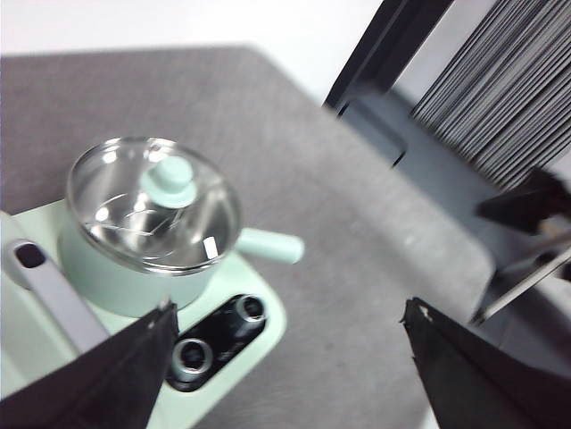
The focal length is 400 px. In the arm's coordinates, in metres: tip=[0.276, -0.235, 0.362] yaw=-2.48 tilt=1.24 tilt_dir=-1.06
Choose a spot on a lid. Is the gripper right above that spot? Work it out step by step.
Lid: pixel (153, 206)
Spot straight below the gripper: below the image
Error right in the image ≈ -0.063 m
Error up in the image ≈ 0.202 m
Image right, in the arm's axes = (cos(yaw), sin(yaw)) = (cos(-2.48), sin(-2.48)) = (-0.789, -0.614)
Image up, in the arm's axes = (-sin(yaw), cos(yaw)) = (0.614, -0.789)
Move = error right × image right + error up × image up = -0.063 × (-0.789, -0.614) + 0.202 × (0.614, -0.789) = (0.174, -0.121) m
New position = tip + move = (0.276, -0.235) + (0.174, -0.121) = (0.450, -0.356) m
Length of the move = √(0.174² + (-0.121)²) = 0.212 m
Lined up (within 0.02 m)? 0.212 ≥ 0.02, so no
